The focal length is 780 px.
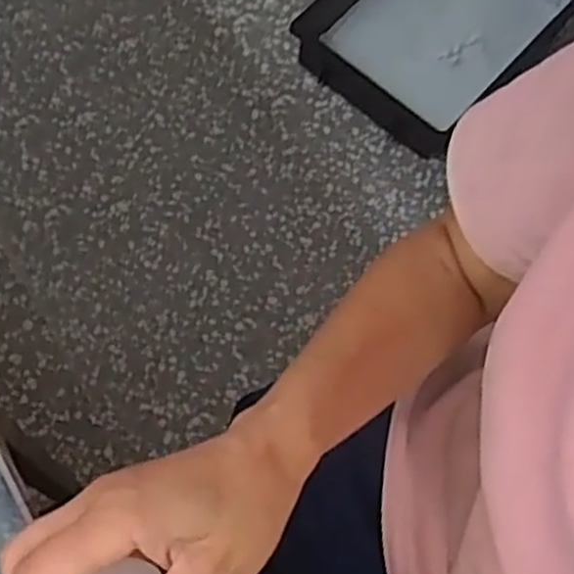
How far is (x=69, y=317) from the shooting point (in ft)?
3.620

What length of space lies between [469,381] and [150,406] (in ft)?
2.200

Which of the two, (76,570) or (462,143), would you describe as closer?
(76,570)

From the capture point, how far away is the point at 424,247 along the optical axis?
45.3 centimetres

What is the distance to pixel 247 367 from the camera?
1.114 meters

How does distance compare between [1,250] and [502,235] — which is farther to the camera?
[1,250]

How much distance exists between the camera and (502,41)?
1.307 m

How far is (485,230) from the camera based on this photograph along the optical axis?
1.316 feet

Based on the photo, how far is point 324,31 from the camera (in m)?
1.266

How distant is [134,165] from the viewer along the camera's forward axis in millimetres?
1202

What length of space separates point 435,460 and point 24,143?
3.033 feet

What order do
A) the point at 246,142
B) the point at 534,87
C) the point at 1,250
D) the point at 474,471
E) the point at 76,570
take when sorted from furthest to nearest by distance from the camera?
the point at 246,142, the point at 1,250, the point at 474,471, the point at 534,87, the point at 76,570

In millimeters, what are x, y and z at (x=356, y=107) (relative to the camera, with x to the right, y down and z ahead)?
(104, -281, 1278)

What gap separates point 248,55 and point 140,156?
24.9 centimetres

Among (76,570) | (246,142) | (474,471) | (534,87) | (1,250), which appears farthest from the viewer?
(246,142)

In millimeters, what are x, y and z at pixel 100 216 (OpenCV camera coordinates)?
(-284, -106, 1165)

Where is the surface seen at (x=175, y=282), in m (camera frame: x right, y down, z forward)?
(-0.166, -0.006, 1.144)

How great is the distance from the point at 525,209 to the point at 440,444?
16.8 centimetres

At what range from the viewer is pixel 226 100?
1.256 m

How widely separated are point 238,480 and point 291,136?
99.4cm

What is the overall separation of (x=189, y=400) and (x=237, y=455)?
0.781 metres

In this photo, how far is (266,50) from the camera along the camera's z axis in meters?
1.295
